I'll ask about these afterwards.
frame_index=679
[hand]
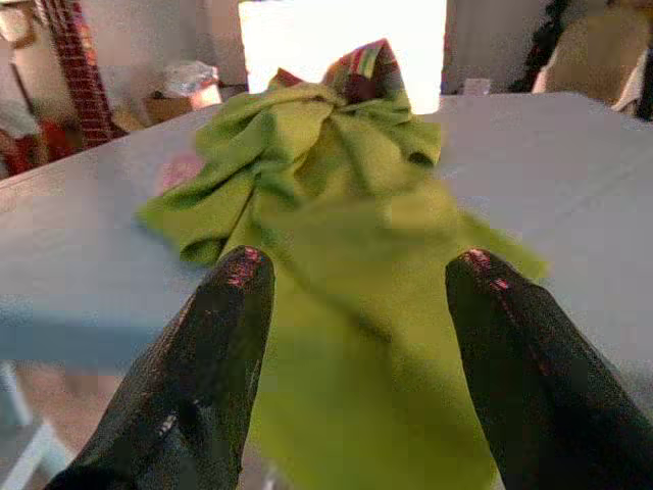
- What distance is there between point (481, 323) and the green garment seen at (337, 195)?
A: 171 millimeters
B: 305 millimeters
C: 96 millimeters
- A
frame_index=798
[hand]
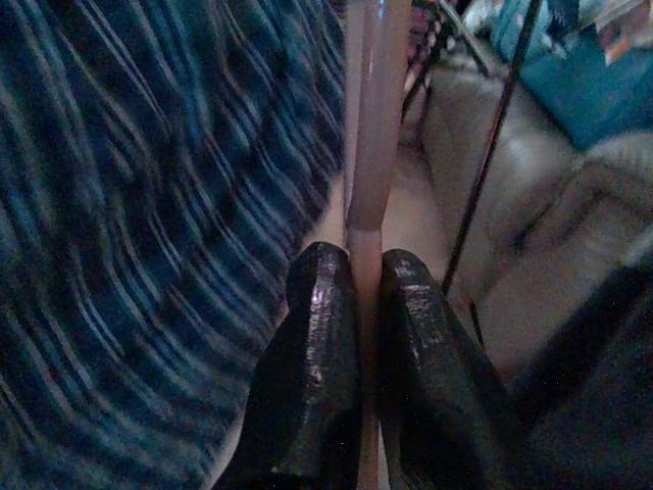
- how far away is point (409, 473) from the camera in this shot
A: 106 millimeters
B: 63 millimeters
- B
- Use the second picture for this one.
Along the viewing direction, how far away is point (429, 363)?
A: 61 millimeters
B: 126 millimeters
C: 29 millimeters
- A
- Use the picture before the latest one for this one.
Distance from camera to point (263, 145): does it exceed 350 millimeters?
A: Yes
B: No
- B
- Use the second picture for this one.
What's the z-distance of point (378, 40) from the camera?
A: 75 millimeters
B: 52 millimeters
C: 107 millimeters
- A
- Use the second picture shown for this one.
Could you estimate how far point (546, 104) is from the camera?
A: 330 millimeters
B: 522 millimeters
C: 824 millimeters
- C
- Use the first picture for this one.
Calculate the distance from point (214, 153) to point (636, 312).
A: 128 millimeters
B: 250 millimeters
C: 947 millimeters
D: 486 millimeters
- B
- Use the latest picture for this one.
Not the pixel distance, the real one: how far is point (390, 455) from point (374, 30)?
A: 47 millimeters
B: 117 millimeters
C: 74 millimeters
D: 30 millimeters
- C
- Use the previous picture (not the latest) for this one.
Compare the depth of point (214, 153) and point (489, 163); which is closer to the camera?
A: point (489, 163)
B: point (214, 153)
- B
